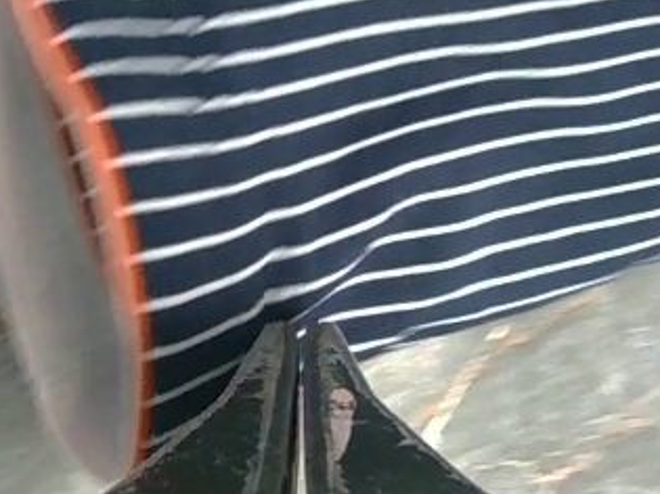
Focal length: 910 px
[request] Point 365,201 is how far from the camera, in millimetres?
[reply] 157
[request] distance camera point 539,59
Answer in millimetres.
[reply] 175
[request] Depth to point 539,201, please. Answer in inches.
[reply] 7.0
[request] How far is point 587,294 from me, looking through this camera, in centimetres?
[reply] 21.1
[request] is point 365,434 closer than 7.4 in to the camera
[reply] Yep.
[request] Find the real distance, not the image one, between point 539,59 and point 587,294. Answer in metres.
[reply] 0.062
